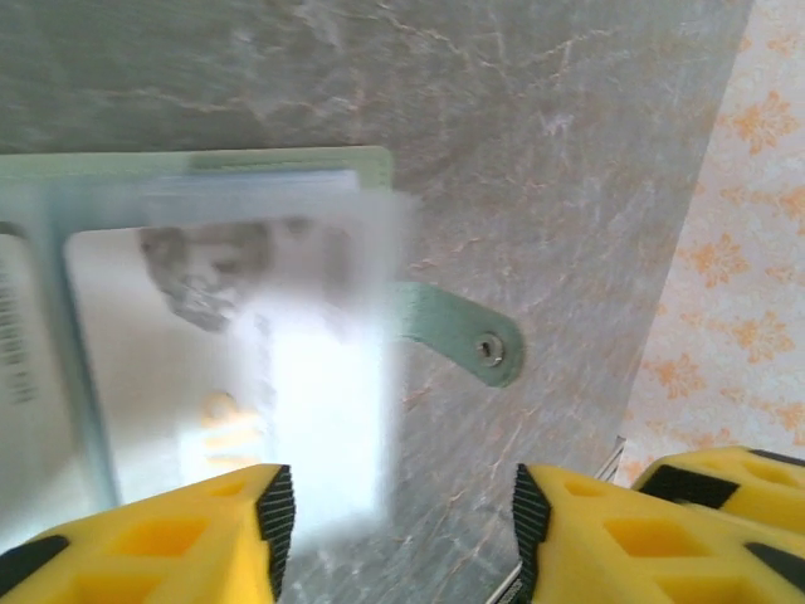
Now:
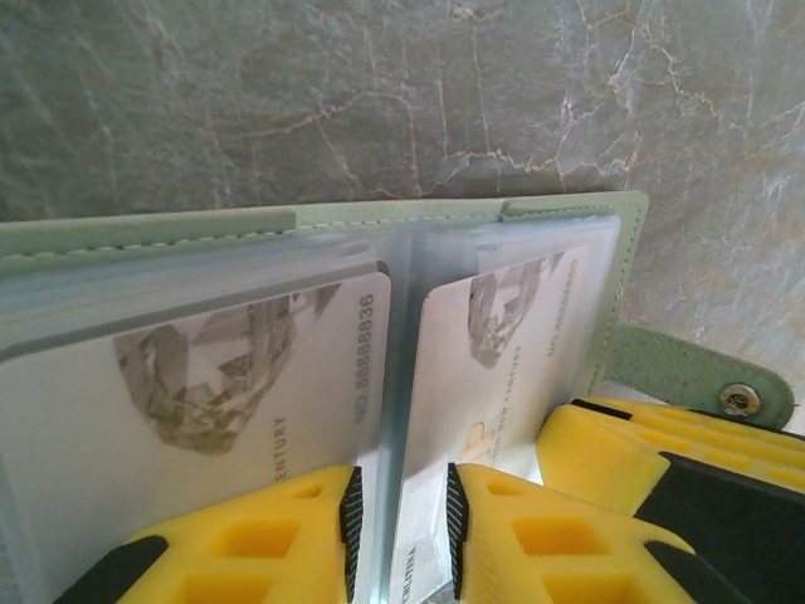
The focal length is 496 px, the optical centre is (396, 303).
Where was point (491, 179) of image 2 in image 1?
[150, 121]
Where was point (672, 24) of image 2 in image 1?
out of view
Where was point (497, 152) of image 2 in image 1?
[149, 90]
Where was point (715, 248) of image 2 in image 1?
[500, 187]
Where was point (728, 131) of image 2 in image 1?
[481, 69]
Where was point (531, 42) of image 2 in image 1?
out of view
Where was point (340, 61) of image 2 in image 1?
out of view
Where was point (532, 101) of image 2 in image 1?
[185, 32]
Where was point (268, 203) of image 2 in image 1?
out of view
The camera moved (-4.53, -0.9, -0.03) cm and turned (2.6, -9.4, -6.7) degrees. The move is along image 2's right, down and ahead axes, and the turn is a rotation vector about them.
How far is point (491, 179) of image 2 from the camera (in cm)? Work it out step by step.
Match in image 1: (150, 121)
Lens distortion: small
Corrected for the turn = (150, 121) rotated by (-2.6, 9.4, 6.7) degrees = (267, 135)
Parallax in x = 267 − 491 = -224 px
Pixels from centre = 267 − 396 = -129 px
Depth = (focal length × move right − pixels from centre × move ahead) / parallax = (496 × (-4.53) − (-129) × (-0.03)) / (-224) = (-2246.88 − 3.87) / (-224) = -2250.75 / (-224) = 10.0 cm
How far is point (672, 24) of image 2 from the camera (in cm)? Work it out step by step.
Match in image 1: out of view, so can't triangulate
Depth by eye ≈ 12.0 cm
